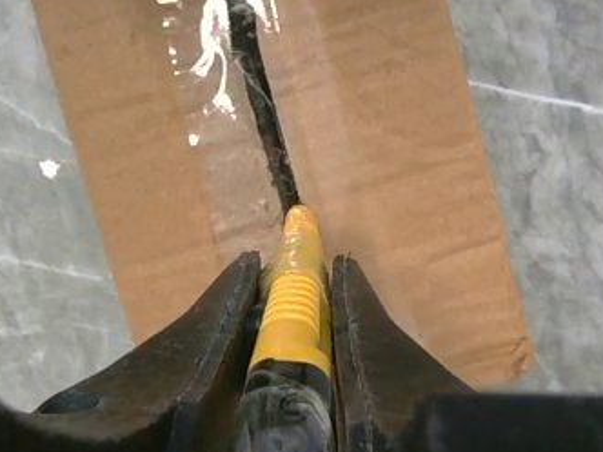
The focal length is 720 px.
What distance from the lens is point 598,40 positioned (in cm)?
33.0

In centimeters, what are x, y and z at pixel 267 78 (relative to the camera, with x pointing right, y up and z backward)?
(-0.9, 4.1, -19.8)

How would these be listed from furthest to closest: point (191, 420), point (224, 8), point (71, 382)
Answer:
point (71, 382)
point (224, 8)
point (191, 420)

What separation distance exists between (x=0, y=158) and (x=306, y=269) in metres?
0.26

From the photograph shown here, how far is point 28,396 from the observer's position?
35.5 centimetres

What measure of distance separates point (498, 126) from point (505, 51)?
3.5cm

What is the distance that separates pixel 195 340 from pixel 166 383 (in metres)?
0.01

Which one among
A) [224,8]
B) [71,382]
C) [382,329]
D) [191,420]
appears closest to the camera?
[191,420]

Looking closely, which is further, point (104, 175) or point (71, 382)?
point (71, 382)

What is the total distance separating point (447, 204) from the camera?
0.661ft

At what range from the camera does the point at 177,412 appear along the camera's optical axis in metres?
0.07

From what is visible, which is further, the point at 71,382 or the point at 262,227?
the point at 71,382

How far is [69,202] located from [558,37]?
0.807 ft

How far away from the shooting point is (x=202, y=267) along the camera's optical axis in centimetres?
20.3

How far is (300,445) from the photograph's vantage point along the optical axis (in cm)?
8.7

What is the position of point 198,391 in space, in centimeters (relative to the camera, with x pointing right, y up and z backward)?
(-1.2, -1.9, -8.3)

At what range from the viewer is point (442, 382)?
0.279 feet

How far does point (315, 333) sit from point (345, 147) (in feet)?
0.33

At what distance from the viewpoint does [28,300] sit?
1.148 feet

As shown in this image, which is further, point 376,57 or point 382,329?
point 376,57

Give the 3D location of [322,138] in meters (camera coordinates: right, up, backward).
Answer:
(0.006, 0.025, -0.199)

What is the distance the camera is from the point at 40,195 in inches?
13.55

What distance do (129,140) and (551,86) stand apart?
217mm
